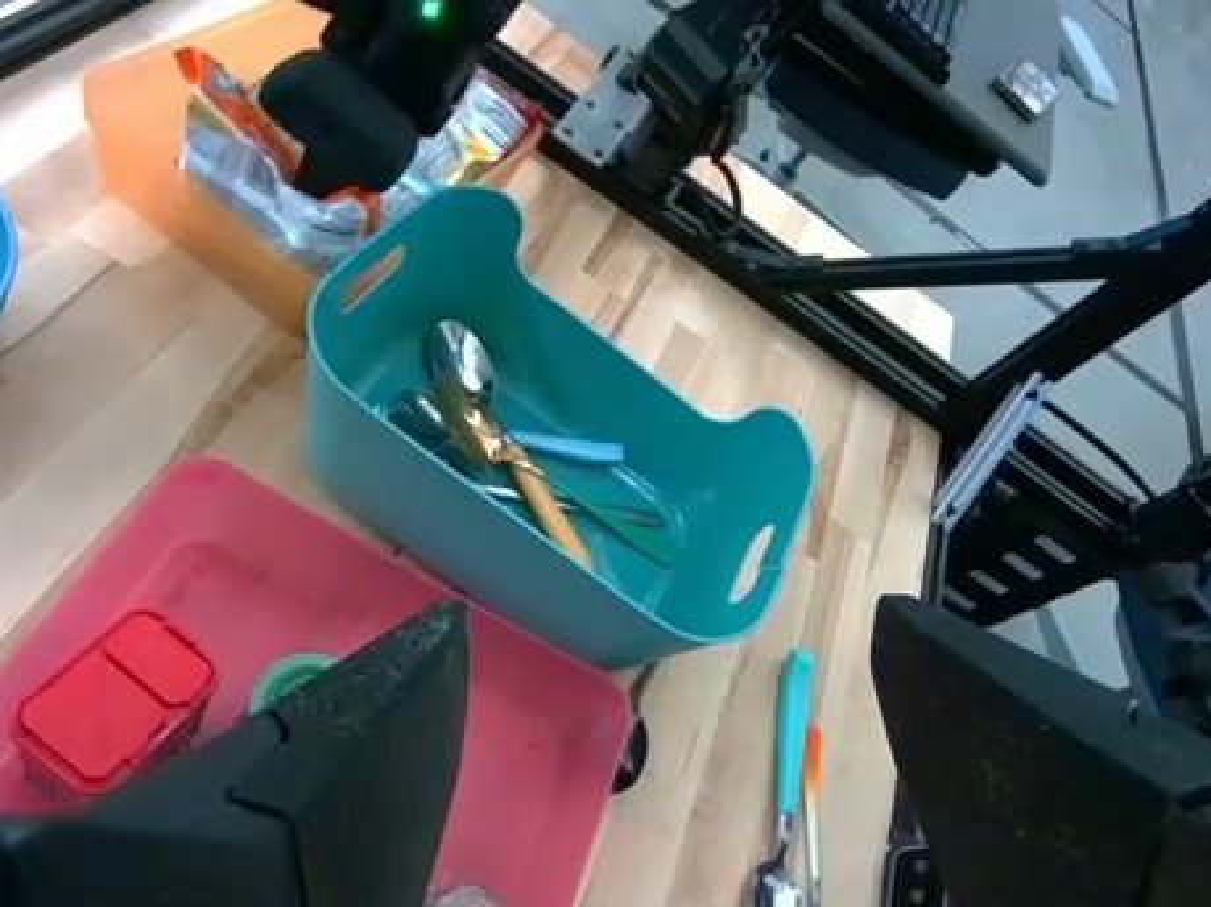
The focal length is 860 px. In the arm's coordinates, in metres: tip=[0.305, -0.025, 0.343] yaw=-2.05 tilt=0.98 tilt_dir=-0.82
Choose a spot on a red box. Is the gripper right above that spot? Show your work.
Red box: at (112, 713)
Where the gripper would land: (266, 898)
Error right in the picture: about -0.077 m
Error up in the picture: about 0.051 m
Picture right, in the arm's axes = (cos(yaw), sin(yaw)) = (cos(-2.05), sin(-2.05)) = (-0.461, -0.887)
Picture up, in the arm's axes = (-sin(yaw), cos(yaw)) = (0.887, -0.461)
Move = error right * picture right + error up * picture up = -0.077 * (-0.461, -0.887) + 0.051 * (0.887, -0.461) = (0.081, 0.045) m
Goal = tip + move = (0.305, -0.025) + (0.081, 0.045) = (0.386, 0.020) m
Distance to move = sqrt(0.081^2 + 0.045^2) = 0.093 m
Lined up (within 0.02 m)? 0.093 >= 0.02, so no
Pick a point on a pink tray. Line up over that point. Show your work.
Pink tray: at (225, 557)
Where the gripper would land: (266, 898)
Error right in the picture: about -0.052 m
Error up in the picture: about 0.158 m
Picture right, in the arm's axes = (cos(yaw), sin(yaw)) = (cos(-2.05), sin(-2.05)) = (-0.461, -0.887)
Picture up, in the arm's axes = (-sin(yaw), cos(yaw)) = (0.887, -0.461)
Move = error right * picture right + error up * picture up = -0.052 * (-0.461, -0.887) + 0.158 * (0.887, -0.461) = (0.164, -0.027) m
Goal = tip + move = (0.305, -0.025) + (0.164, -0.027) = (0.469, -0.052) m
Distance to move = sqrt(0.164^2 + (-0.027)^2) = 0.166 m
Lined up to begin with (within 0.02 m)? 0.166 >= 0.02, so no
